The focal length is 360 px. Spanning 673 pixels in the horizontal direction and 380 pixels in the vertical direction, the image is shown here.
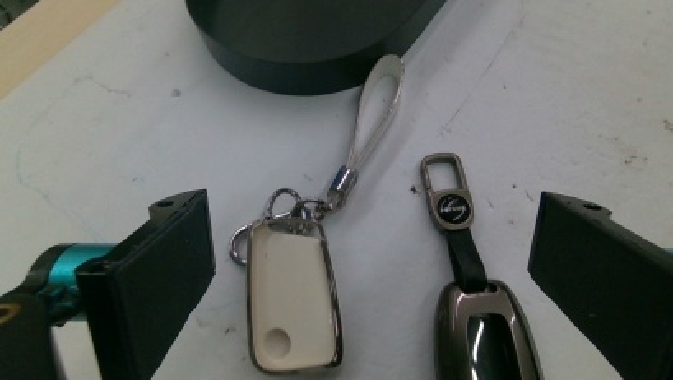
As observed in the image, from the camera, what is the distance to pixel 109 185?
19.6 centimetres

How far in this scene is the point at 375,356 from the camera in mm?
157

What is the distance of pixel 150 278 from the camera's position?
0.069 m

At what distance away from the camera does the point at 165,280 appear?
0.242ft

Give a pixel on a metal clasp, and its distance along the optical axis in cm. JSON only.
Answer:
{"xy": [450, 194], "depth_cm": 17.6}

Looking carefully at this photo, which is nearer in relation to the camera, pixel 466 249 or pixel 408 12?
pixel 466 249

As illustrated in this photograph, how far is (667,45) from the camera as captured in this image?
21.6cm

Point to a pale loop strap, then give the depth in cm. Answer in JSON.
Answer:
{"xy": [374, 114], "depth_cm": 20.5}

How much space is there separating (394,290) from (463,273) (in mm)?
32

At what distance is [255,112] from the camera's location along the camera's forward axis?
0.687 ft

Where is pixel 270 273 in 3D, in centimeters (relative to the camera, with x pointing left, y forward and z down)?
(2.9, 15.6, 3.7)

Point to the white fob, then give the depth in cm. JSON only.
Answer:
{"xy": [292, 300], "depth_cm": 15.3}

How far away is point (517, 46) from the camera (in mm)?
221

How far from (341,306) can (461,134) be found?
0.113 m

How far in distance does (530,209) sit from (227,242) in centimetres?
15.4

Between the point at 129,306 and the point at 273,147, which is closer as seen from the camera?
the point at 129,306

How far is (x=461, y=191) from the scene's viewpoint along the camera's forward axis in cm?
17.6

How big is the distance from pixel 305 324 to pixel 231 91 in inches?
5.66

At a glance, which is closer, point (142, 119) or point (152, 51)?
point (142, 119)

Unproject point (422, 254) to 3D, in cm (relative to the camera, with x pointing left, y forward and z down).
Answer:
(-4.1, 17.3, 3.1)
